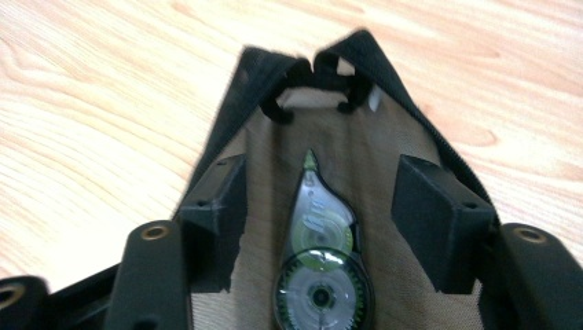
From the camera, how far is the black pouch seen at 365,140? About 7.3 in.
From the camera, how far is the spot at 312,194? About 6.4 in.
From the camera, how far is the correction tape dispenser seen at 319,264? About 5.7 in.
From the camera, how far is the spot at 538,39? About 8.0 in.
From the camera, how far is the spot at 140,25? About 9.4 in.
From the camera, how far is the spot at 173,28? About 9.2 in.
